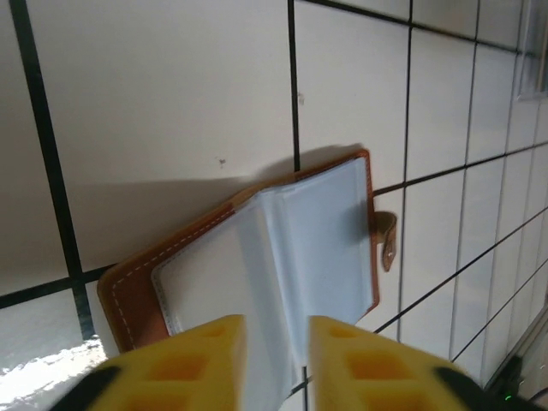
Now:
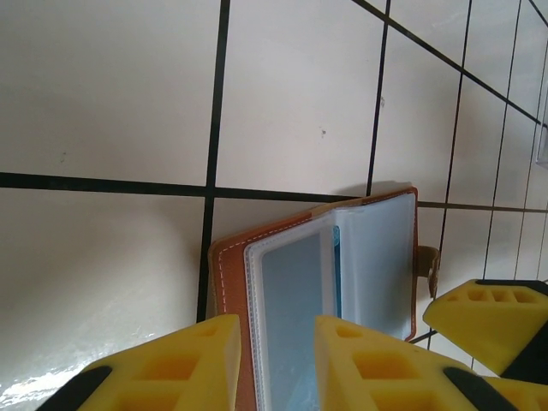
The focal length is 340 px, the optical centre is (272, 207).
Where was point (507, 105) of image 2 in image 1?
[476, 46]
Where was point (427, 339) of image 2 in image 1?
[397, 320]
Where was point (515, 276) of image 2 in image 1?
[498, 225]
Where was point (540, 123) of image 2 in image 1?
[522, 53]
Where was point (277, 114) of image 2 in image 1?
[150, 162]
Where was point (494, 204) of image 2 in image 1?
[467, 160]
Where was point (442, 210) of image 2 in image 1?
[400, 190]
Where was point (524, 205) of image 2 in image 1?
[505, 149]
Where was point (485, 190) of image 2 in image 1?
[455, 147]
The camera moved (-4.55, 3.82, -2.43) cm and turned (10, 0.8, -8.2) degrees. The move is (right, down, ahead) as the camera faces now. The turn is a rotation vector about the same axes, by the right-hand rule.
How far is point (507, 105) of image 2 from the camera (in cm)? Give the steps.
Match in image 1: (476, 46)
Lens distortion: small
With the camera's turn undone = (476, 46) rotated by (-10, -0.8, 8.2) degrees = (474, 142)
Disparity in y = 142 - 105 = 37 px
Pixels from centre = 142 - 207 = -65 px
Depth = (focal length × move down - pixels from centre × move ahead) / disparity = (340 × 3.82 - (-65) × (-2.43)) / 37 = (1298.8 - 157.95) / 37 = 1140.85 / 37 = 30.8 cm
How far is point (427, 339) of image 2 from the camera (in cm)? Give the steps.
Match in image 1: (397, 320)
Lens distortion: small
With the camera's turn undone = (397, 320) rotated by (-10, -0.8, 8.2) degrees = (379, 408)
Disparity in y = 408 - 339 = 69 px
Pixels from centre = 408 - 207 = 201 px
Depth = (focal length × move down - pixels from centre × move ahead) / disparity = (340 × 3.82 - 201 × (-2.43)) / 69 = (1298.8 - (-488.43)) / 69 = 1787.23 / 69 = 25.9 cm
